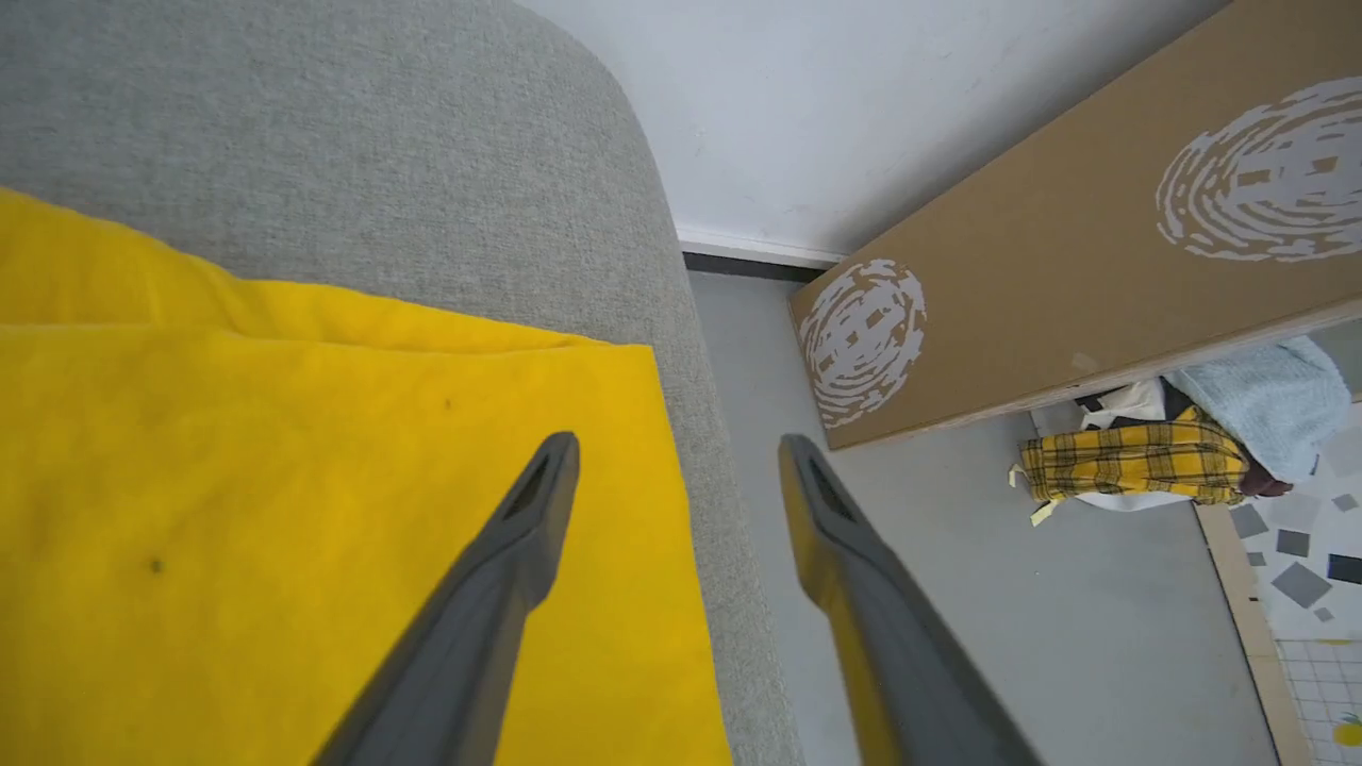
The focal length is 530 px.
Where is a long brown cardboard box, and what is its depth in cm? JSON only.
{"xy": [1064, 254], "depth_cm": 48.8}
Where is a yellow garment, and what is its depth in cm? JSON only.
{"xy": [318, 511], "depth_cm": 11.3}
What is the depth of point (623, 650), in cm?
15.3
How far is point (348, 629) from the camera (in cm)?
11.1
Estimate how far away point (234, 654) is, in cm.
9.9
